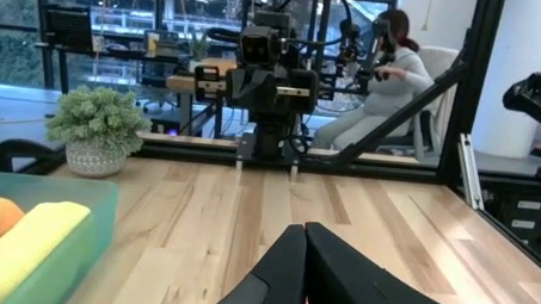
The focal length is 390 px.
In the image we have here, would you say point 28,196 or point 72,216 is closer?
point 72,216

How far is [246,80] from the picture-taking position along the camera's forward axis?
56.8 centimetres

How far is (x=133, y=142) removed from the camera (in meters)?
0.64

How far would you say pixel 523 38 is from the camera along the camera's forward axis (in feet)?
10.30

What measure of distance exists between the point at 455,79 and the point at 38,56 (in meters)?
3.87

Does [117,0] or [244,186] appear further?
[117,0]

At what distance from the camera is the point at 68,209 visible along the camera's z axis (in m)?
0.36

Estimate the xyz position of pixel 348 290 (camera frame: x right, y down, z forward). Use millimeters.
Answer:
(13, 24, 66)

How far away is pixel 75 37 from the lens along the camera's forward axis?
3193 mm

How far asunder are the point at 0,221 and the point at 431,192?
661mm

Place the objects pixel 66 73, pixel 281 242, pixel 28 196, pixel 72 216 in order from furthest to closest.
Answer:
pixel 66 73 → pixel 28 196 → pixel 72 216 → pixel 281 242

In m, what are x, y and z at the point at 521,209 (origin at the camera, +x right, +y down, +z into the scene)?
(0.506, 0.116, 0.775)

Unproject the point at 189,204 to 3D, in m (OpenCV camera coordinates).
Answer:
(-0.117, 0.076, 0.549)

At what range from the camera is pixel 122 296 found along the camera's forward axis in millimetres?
347

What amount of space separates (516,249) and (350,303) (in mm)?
577

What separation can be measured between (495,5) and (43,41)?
138.27 inches

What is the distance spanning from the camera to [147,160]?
0.71 m

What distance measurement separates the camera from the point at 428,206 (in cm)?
64.1

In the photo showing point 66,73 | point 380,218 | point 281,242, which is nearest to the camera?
point 281,242

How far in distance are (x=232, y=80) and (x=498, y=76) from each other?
130.67 inches

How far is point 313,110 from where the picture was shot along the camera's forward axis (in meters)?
0.59

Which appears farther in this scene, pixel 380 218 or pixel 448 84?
pixel 448 84

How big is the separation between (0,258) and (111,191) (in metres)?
0.16
